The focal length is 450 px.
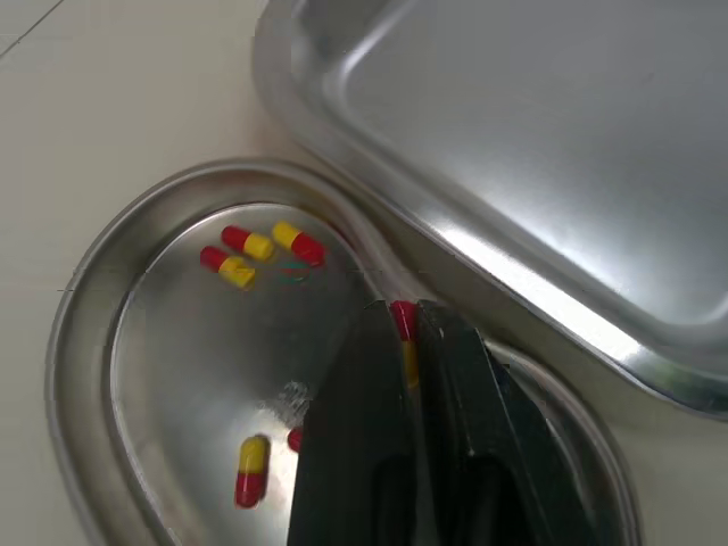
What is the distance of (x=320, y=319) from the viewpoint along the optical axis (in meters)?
0.136

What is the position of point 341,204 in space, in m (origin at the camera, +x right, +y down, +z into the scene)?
(-0.008, -0.021, 0.136)

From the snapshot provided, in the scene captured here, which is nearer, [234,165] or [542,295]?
[542,295]

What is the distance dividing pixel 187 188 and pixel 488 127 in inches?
4.29

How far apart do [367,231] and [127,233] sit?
8.1 centimetres

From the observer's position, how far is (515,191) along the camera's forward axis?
154 mm

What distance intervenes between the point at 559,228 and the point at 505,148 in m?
0.035

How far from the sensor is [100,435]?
132mm

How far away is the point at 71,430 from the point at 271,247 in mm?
79

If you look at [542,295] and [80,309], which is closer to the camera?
[542,295]

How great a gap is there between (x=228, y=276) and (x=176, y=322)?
22 mm

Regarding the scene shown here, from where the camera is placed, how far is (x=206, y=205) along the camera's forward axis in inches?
5.92

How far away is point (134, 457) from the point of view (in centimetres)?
13.2

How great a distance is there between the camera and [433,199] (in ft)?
0.446

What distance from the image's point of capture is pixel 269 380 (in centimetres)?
13.3

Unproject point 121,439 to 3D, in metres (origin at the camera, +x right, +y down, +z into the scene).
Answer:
(-0.075, 0.051, 0.134)

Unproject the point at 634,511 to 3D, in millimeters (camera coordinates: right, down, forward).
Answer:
(60, 53, 98)

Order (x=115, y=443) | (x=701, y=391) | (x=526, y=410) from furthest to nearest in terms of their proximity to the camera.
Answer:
(x=115, y=443), (x=701, y=391), (x=526, y=410)

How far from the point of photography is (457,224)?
13.0 centimetres

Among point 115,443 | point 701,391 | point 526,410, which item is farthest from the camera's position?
point 115,443

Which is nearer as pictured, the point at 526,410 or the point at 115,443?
the point at 526,410

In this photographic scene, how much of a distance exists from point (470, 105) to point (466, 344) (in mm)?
122

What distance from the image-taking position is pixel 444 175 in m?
0.160
